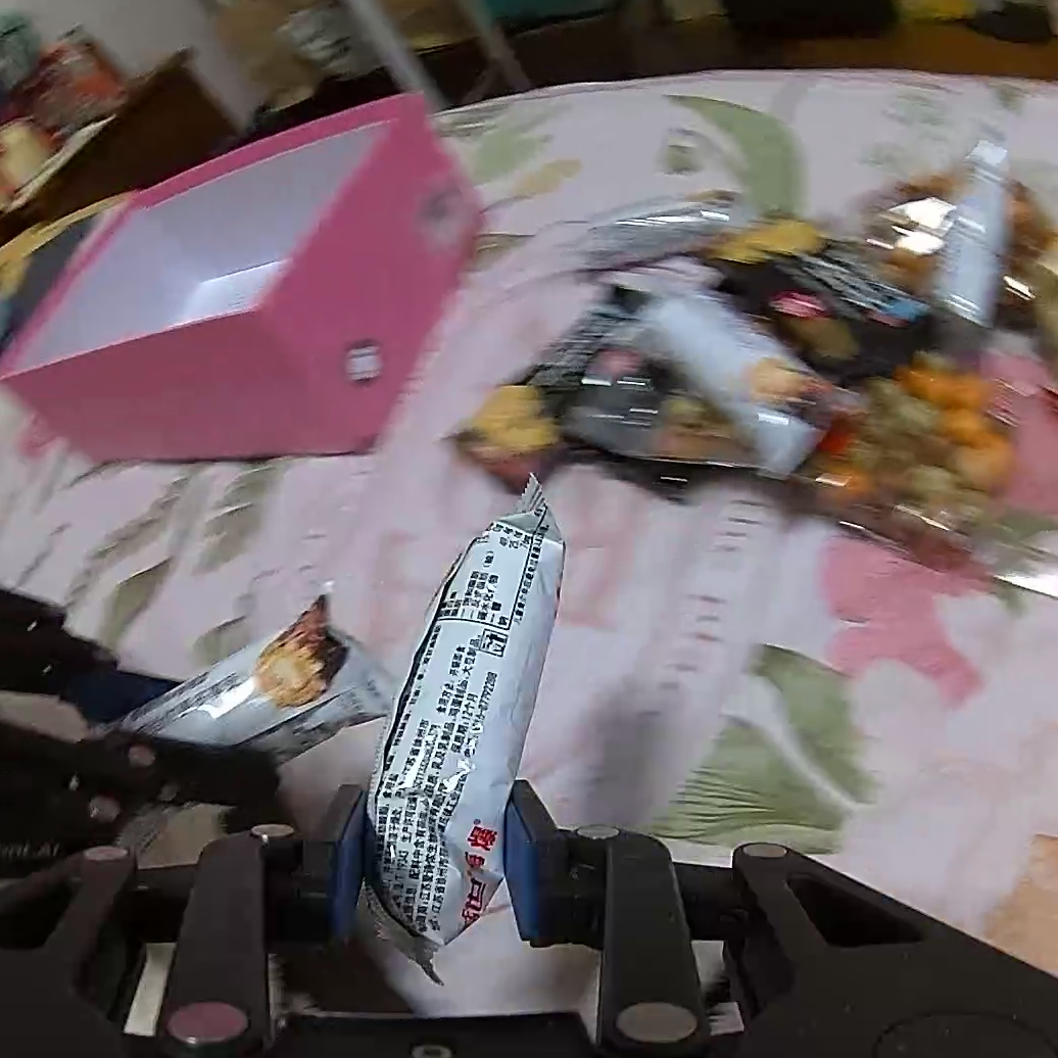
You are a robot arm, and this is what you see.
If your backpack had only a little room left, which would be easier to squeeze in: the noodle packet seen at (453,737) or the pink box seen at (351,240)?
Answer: the noodle packet
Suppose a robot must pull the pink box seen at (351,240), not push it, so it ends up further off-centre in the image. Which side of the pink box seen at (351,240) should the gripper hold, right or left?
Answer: left
